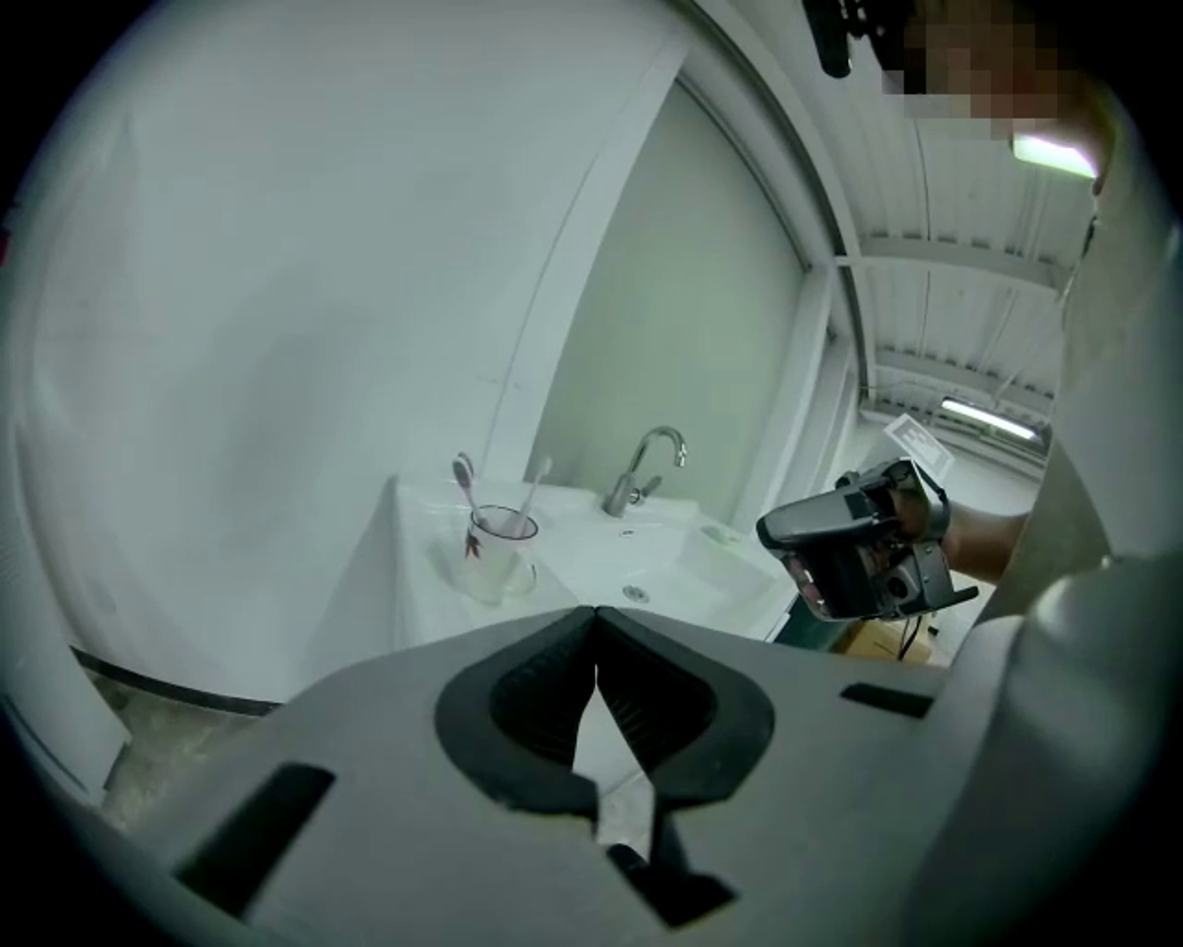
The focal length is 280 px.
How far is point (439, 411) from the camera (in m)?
0.457
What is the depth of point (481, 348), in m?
0.463
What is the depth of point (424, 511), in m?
0.415
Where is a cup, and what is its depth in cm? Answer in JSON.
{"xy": [494, 570], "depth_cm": 27.6}
